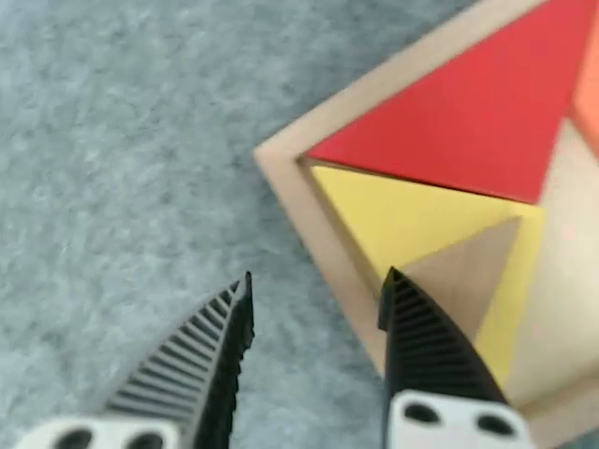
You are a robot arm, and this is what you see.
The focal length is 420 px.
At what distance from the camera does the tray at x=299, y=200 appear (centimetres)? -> 13.8 cm
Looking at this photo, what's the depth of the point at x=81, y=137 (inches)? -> 6.4 in
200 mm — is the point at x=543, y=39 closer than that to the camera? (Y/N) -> Y
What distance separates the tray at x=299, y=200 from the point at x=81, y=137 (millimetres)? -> 90 mm
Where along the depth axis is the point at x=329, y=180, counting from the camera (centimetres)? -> 13.4 cm
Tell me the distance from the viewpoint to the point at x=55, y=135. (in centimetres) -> 16.4 cm
